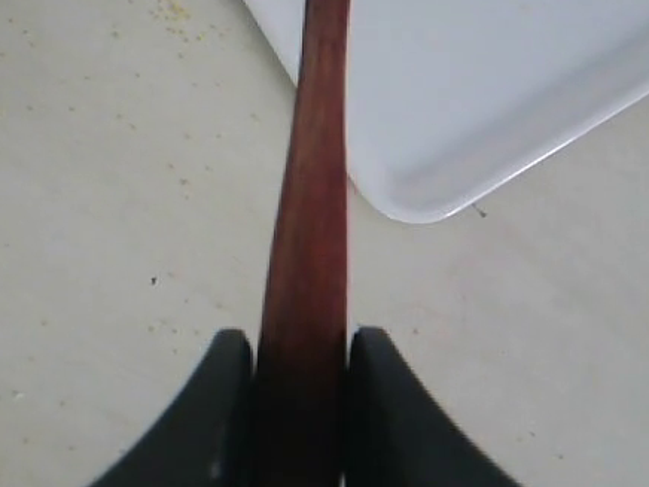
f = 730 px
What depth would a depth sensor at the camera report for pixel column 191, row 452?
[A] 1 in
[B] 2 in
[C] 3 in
C
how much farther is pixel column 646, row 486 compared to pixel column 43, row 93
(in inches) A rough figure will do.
2 in
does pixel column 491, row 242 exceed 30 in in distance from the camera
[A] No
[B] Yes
A
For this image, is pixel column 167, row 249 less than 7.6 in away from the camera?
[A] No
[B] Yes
A
